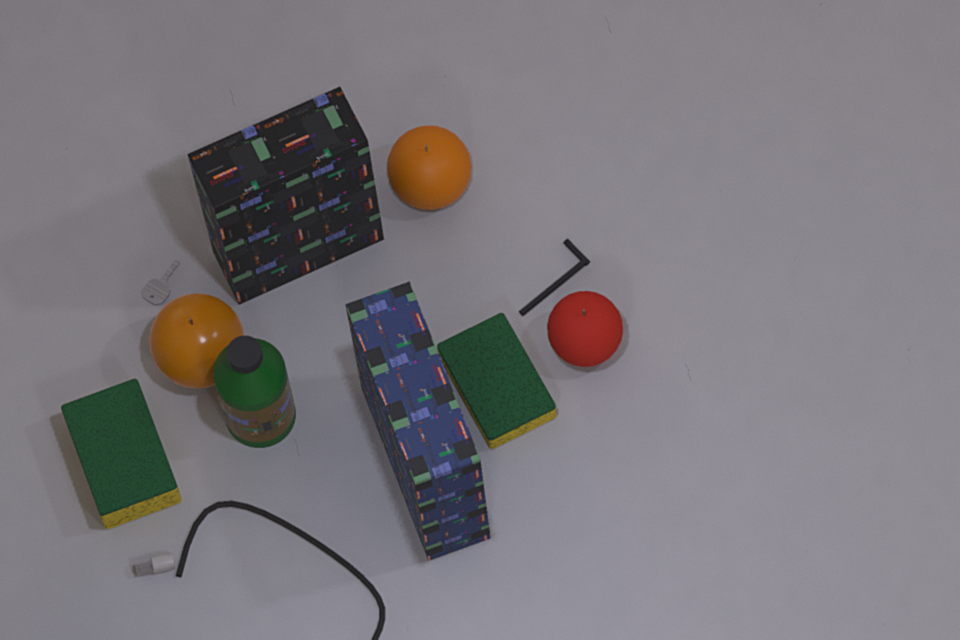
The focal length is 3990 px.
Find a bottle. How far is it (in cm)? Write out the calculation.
Position in the image: (254, 392)
Opposite edges: (219, 400), (289, 382)
Span in pixels = sqrt((289 - 219)**2 + (400 - 382)**2) = 72 px
Actual span ~ 6.2 cm
Depth = focal length * actual span / span in pixels = 3990 * 6.2 / 72 = 343.6 cm
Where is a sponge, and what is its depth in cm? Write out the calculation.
Position in the image: (496, 380)
Opposite edges: (468, 329), (525, 432)
Span in pixels = sqrt((525 - 468)**2 + (432 - 329)**2) = 118 px
Actual span ~ 10.7 cm
Depth = focal length * actual span / span in pixels = 3990 * 10.7 / 118 = 361.8 cm
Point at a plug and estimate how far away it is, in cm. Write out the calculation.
Position in the image: (155, 564)
Opposite edges: (135, 568), (173, 560)
Span in pixels = sqrt((173 - 135)**2 + (568 - 560)**2) = 39 px
Actual span ~ 3.4 cm
Depth = focal length * actual span / span in pixels = 3990 * 3.4 / 39 = 347.8 cm
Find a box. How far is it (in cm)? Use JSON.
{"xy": [419, 420], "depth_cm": 331.9}
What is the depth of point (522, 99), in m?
3.646
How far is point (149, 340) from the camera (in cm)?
352.0
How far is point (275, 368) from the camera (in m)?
3.430
